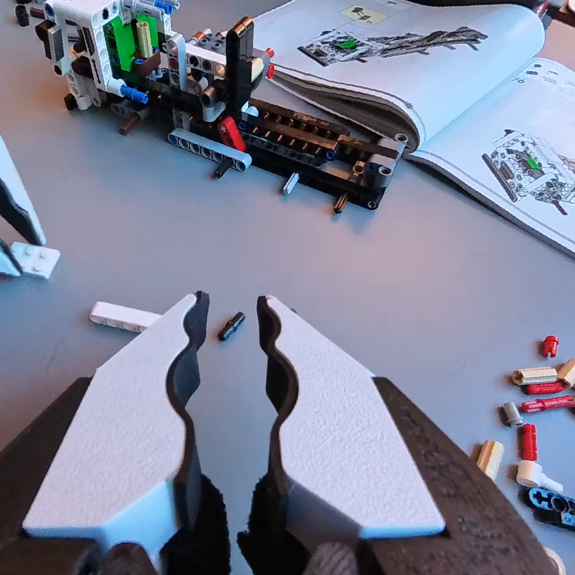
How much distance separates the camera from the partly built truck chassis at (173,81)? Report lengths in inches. 9.4 in
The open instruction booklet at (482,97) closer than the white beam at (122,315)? No
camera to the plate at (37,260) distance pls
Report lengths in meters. 0.189 m
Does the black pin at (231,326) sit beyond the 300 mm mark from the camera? No
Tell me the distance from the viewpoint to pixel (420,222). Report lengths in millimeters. 250 mm
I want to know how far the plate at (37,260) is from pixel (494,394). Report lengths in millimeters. 227 mm
